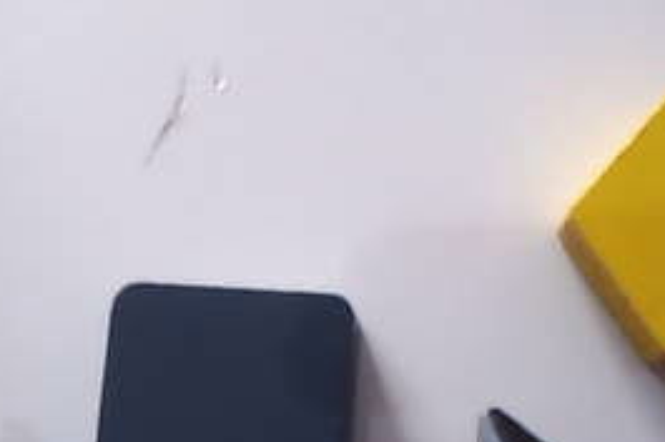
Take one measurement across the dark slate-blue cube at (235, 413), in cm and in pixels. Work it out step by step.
Physical size ≈ 3.4 cm
Edge pixels: (101, 402), (349, 423)
Apparent size = sqrt((349 - 101)^2 + (423 - 402)^2) = 249 px
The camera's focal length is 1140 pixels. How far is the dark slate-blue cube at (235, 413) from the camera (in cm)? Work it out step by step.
Depth = focal length * physical size / apparent size = 1140 * 3.4 / 249 = 15.6 cm
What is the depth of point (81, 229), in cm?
17.8
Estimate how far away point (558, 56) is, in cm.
17.4
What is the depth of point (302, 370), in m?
0.152
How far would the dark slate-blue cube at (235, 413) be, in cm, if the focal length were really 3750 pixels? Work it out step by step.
Depth = focal length * physical size / apparent size = 3750 * 3.4 / 249 = 51.2 cm
